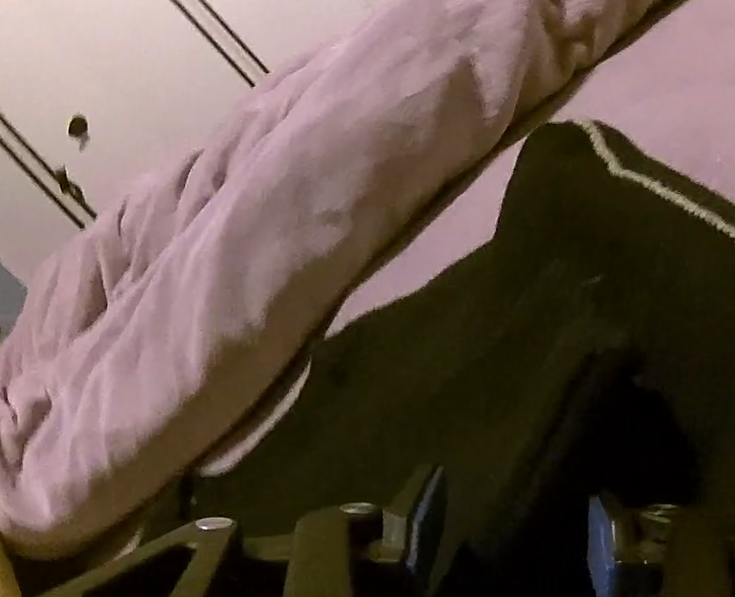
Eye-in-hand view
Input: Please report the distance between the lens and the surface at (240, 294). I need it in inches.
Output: 18.3 inches.
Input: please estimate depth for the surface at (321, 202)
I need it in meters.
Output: 0.454 meters.
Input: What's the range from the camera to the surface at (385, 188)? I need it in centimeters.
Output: 45.2 centimeters.
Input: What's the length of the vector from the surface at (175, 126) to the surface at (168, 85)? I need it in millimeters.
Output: 144 millimeters.
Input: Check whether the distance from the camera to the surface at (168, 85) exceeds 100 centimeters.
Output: Yes.
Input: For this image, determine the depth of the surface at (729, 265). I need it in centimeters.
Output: 14.7 centimeters.
